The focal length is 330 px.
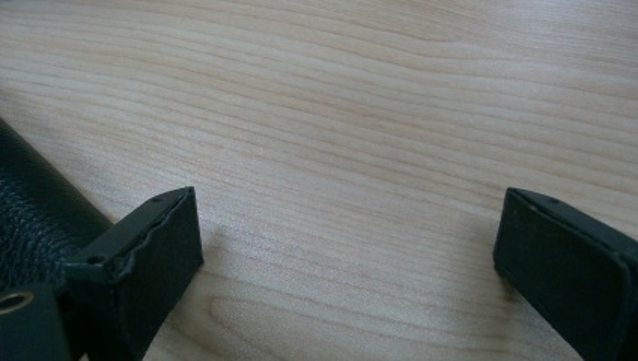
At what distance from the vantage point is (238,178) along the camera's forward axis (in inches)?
4.27

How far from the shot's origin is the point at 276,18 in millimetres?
147

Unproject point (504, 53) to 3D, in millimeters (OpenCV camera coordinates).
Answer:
(78, -53, 136)

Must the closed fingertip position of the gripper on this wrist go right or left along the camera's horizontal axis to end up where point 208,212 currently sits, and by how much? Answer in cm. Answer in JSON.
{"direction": "left", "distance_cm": 4.3}

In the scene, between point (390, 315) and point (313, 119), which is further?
point (313, 119)

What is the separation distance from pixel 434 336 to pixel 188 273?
6.6cm

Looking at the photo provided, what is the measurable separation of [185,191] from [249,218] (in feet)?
0.089

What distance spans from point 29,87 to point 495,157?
0.178 m

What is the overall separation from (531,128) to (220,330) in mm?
123

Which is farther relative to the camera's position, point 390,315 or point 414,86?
point 414,86

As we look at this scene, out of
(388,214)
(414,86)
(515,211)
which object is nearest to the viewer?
(515,211)

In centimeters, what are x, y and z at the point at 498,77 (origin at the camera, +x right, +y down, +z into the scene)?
(7.2, -4.1, 13.0)

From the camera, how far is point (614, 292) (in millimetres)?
56

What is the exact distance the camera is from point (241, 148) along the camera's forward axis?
4.49 inches

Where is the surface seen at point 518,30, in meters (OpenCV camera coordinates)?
(0.088, -0.066, 0.142)

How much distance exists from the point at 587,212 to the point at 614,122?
4.2 cm

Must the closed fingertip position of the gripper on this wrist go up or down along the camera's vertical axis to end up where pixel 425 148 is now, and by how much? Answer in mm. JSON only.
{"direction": "up", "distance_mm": 18}

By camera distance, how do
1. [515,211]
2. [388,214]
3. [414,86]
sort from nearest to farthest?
1. [515,211]
2. [388,214]
3. [414,86]

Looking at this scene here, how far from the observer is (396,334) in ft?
0.284

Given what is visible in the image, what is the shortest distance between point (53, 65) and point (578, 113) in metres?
0.208

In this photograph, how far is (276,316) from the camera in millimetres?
89

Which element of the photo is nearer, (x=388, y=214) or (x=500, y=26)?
(x=388, y=214)

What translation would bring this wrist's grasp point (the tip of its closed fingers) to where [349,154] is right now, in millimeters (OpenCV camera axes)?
(2, -15, 0)

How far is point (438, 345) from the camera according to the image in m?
0.085

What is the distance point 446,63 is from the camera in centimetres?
13.3

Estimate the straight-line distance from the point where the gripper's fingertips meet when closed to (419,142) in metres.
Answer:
0.033

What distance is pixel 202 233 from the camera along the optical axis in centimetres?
10.0
